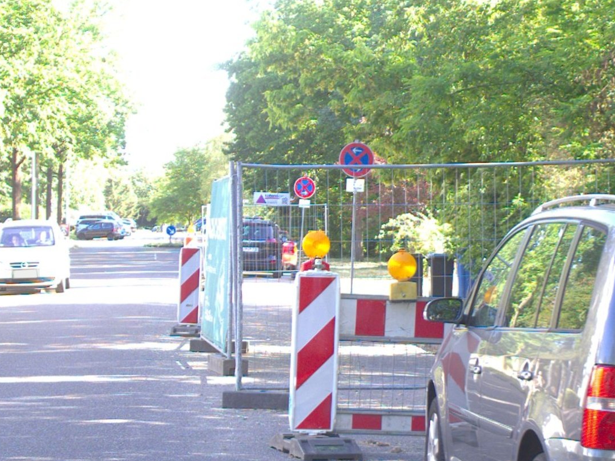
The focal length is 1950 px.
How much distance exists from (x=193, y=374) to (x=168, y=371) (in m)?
0.27

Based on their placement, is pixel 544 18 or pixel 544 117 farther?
pixel 544 18

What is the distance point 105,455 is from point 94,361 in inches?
338

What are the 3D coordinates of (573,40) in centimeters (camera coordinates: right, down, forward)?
(291, -206, 2131)

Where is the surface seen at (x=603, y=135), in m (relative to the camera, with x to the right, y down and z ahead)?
(3.05, -0.97, 20.11)

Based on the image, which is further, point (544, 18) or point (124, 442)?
point (544, 18)

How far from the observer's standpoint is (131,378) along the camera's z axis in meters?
18.7

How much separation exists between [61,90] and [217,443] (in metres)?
50.1

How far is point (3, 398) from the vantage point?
16.9 meters

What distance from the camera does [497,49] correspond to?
24.3 metres

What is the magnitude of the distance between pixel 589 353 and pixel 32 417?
8574 millimetres

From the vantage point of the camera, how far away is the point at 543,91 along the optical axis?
21724 mm

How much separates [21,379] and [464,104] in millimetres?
6282

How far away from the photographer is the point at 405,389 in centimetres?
1838

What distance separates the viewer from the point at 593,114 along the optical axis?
20.0 metres

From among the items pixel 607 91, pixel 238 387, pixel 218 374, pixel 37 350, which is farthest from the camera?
pixel 37 350

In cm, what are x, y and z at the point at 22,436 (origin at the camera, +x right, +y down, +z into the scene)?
(-203, 146, 1382)

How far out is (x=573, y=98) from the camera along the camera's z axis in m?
21.8

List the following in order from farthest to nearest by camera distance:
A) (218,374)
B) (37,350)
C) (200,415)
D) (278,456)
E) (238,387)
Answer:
(37,350), (218,374), (238,387), (200,415), (278,456)

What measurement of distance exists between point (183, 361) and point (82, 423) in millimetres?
6333

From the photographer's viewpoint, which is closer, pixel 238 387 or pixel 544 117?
pixel 238 387

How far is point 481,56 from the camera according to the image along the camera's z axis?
24351mm

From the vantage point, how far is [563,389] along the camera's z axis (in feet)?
24.0
